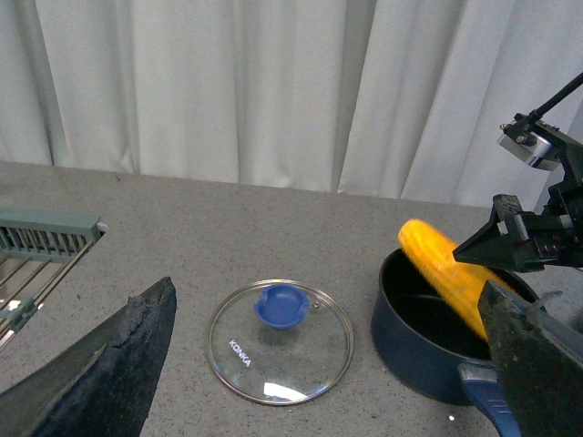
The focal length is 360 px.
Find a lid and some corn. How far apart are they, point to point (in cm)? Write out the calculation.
Lid: at (280, 339), depth ~ 42.1 cm
Corn: at (458, 281), depth ~ 34.6 cm
Gap across the image ~ 19.0 cm
Depth gap = 42.1 - 34.6 = 7.5 cm
Distance = sqrt(gap across the image**2 + depth gap**2) = sqrt(19.0**2 + 7.5**2) = 20.4 cm
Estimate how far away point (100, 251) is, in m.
0.54
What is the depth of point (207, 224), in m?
0.61
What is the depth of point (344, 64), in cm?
60.1
